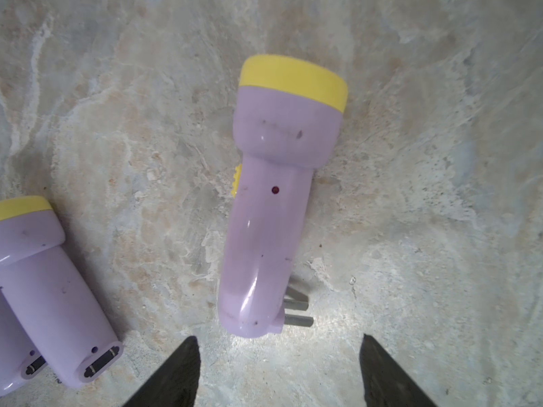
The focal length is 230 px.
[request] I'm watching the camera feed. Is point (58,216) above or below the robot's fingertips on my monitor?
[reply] Point (58,216) appears above the robot's fingertips in the picture.
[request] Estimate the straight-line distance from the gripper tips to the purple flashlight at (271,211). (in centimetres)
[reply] It measures 5.3 centimetres.
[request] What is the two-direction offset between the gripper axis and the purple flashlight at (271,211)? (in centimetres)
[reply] Move 0.3 centimetres to the left and 4.4 centimetres up.
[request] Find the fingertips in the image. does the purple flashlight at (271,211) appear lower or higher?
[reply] In the image, the purple flashlight at (271,211) appears higher than the fingertips.
